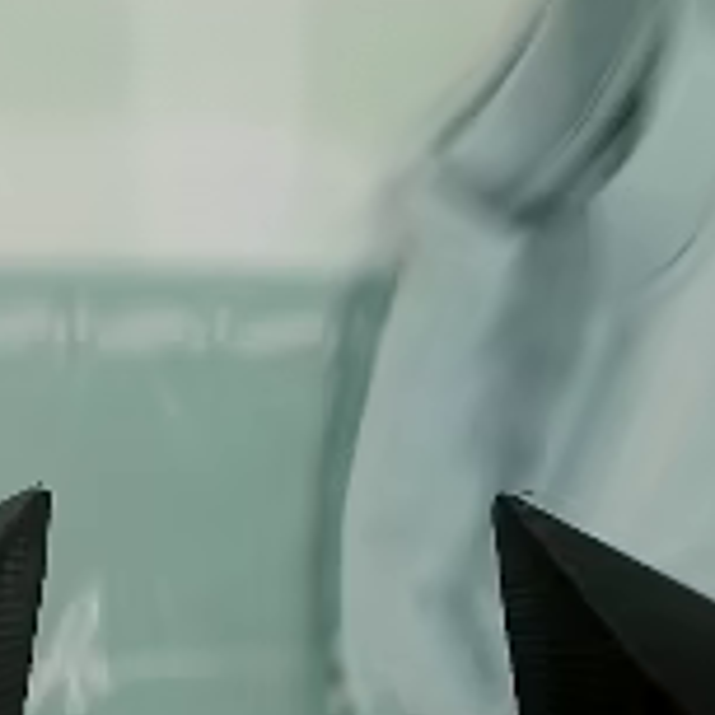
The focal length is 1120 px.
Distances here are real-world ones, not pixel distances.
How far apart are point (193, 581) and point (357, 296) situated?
9.5 cm

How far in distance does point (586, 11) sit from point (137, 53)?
10.6 centimetres

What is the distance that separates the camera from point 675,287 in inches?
11.99

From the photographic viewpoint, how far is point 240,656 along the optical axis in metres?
0.33

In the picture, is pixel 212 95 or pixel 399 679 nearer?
pixel 212 95

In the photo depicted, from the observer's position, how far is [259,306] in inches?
11.16

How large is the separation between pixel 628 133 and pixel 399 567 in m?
0.14

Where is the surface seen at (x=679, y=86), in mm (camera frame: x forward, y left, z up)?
(282, -79, 67)

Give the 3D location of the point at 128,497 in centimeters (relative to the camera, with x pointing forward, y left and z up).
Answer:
(29.9, 6.1, -3.8)

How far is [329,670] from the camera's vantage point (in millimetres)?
338

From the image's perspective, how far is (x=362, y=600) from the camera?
0.33 metres

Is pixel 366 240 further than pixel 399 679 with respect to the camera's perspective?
No

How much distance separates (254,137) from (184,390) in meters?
0.07

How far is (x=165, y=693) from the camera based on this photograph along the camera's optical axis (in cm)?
33.0

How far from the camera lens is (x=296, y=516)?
31.2cm

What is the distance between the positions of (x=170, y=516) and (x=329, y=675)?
3.00 inches

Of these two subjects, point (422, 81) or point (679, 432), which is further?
point (679, 432)

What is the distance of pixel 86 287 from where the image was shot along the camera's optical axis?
0.894ft

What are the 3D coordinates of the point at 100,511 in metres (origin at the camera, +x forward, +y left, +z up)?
(0.299, 0.069, -0.042)

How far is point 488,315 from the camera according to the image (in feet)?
0.98

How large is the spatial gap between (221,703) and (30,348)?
0.13 m
